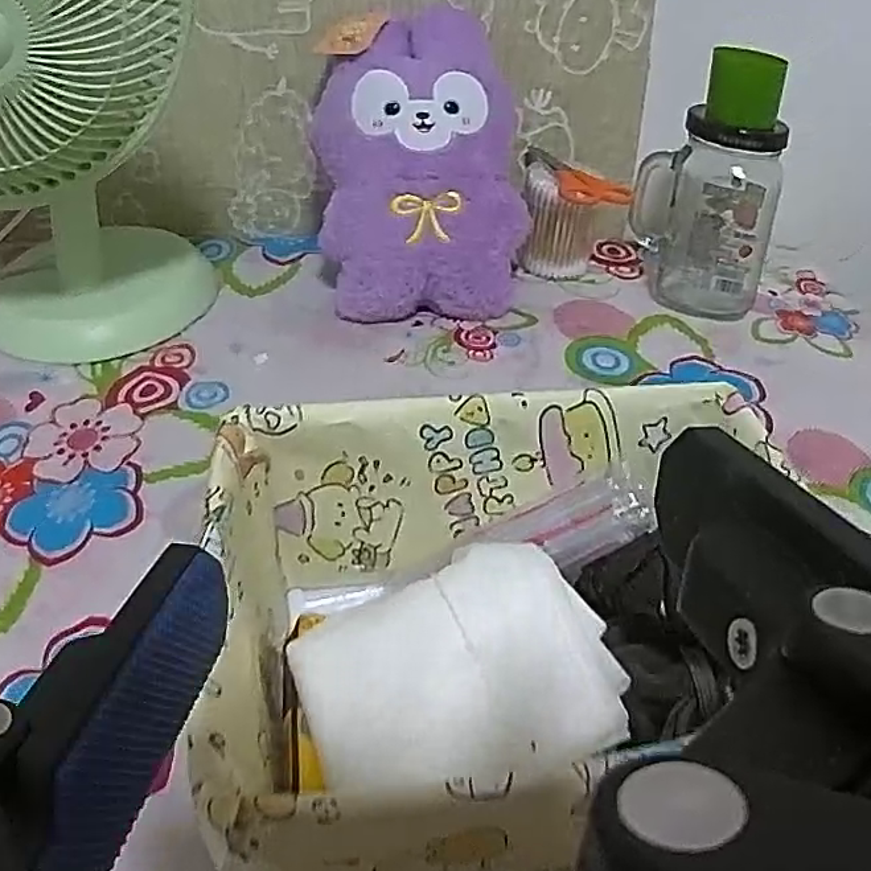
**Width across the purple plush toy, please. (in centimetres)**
roughly 13.4 cm

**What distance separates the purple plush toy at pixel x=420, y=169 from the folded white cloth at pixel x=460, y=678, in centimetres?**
roughly 35.8 cm

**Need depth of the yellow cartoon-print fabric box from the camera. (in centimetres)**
roughly 15.4 cm

